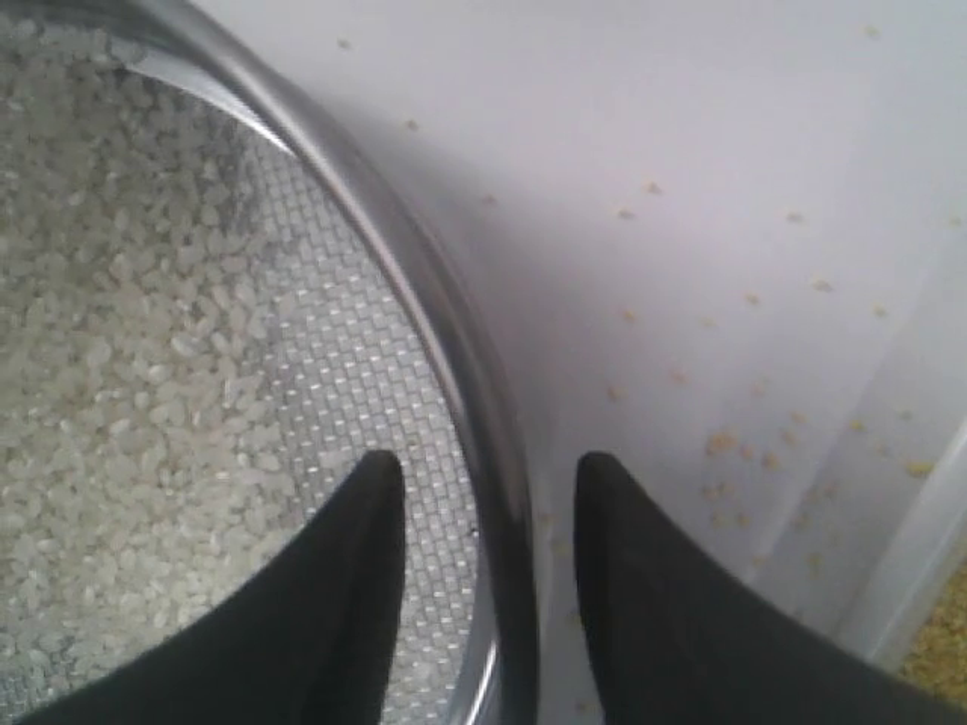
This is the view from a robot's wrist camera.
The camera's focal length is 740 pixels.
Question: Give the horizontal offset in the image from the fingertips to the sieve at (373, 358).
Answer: left: 1.9 centimeters

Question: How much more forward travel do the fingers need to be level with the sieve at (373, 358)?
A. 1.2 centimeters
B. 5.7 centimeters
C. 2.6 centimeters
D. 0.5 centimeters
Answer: C

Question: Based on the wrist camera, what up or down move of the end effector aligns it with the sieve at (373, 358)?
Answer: up: 1.9 centimeters

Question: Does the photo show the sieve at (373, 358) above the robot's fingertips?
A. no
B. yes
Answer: B

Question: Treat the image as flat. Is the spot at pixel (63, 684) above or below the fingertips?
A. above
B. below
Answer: B

